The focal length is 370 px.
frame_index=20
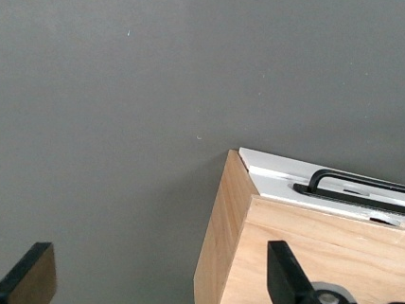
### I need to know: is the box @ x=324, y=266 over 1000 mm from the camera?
No.

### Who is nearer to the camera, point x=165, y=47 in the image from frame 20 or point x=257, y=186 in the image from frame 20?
Point x=257, y=186 in the image from frame 20.

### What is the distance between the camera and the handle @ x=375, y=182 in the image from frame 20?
491 mm.

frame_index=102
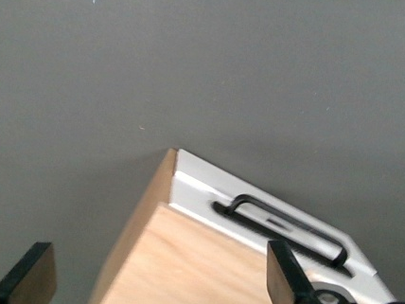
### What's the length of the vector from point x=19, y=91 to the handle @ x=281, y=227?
440 mm.

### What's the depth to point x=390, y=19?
544 mm.

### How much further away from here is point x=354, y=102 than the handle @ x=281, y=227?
96 mm.

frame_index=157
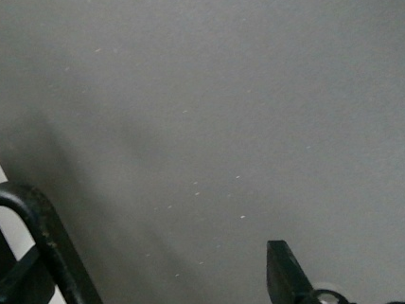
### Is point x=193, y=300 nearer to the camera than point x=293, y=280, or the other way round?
Point x=293, y=280.

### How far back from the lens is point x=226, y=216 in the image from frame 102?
446 mm.

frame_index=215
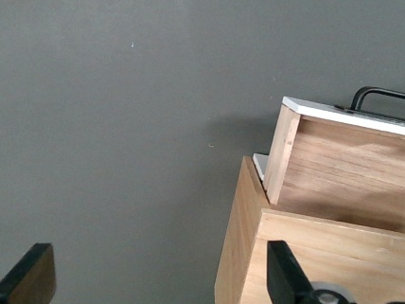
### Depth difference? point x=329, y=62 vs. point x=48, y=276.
421 mm.

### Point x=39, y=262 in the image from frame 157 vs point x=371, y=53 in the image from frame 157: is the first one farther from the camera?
No.

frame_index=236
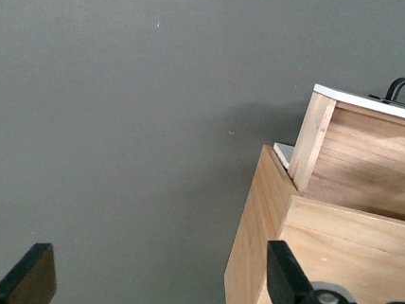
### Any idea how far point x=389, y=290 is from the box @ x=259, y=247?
153 mm.

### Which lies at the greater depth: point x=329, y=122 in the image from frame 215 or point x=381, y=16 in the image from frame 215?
Point x=381, y=16 in the image from frame 215.

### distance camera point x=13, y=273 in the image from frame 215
125 mm.

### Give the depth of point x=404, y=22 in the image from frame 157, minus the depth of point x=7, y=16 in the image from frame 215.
-284 mm.

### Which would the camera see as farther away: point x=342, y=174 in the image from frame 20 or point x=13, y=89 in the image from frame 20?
Point x=13, y=89 in the image from frame 20.

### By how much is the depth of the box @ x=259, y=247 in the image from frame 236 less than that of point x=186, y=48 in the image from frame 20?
88 mm.

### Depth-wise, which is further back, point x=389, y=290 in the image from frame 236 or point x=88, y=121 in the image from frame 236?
Point x=88, y=121 in the image from frame 236.

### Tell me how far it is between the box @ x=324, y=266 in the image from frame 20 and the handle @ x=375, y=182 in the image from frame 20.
131 mm.

